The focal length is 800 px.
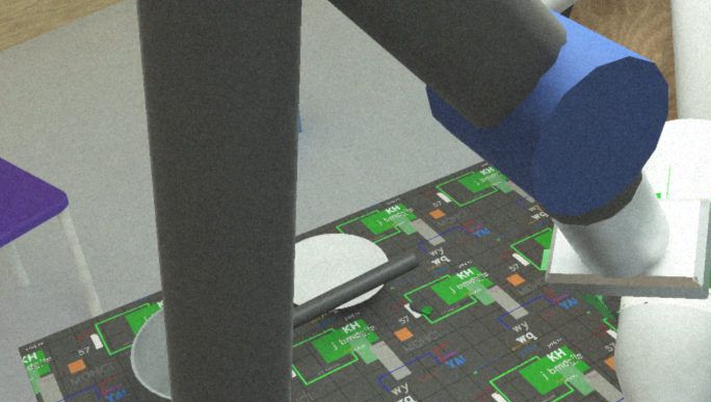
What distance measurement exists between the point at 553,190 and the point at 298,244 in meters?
0.802

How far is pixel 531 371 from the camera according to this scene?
0.937 meters

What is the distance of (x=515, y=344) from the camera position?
3.193 feet

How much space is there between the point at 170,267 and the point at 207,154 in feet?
0.202

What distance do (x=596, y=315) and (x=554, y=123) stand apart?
0.745m

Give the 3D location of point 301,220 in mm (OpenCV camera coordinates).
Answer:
(-169, 63, 2536)

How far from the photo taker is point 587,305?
1.020m

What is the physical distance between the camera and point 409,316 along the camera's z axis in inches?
40.30

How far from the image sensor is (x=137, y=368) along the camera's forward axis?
875 mm

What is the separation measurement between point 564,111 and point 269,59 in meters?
0.120

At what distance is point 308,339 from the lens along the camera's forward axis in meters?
1.001

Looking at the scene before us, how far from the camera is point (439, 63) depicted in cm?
30.9

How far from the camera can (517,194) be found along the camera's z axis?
1.225 m

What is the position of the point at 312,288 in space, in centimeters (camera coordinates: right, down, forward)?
(-5.8, 11.7, 107.2)

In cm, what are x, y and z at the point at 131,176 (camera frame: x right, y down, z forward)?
(-77.7, -8.6, 280.1)

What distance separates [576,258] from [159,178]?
0.896 ft

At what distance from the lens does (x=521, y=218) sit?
3.859ft
